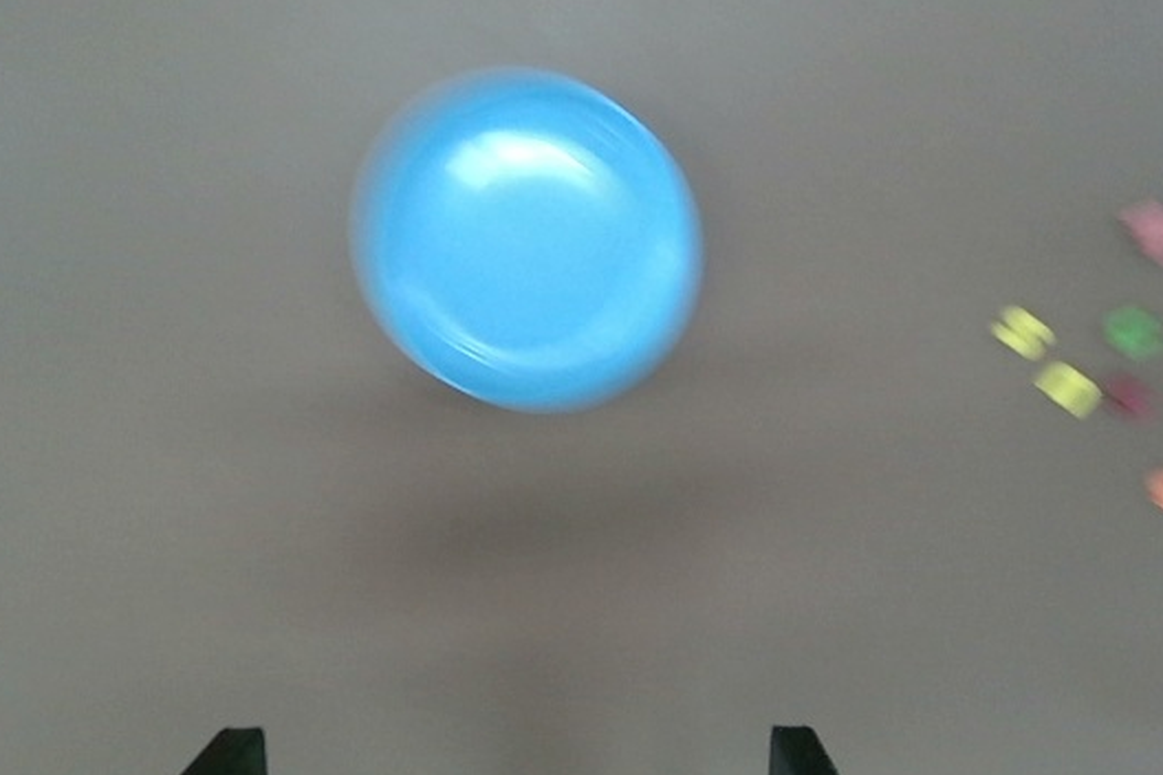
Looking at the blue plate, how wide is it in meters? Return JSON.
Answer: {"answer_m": 0.220}
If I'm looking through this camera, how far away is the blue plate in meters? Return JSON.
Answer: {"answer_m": 0.530}
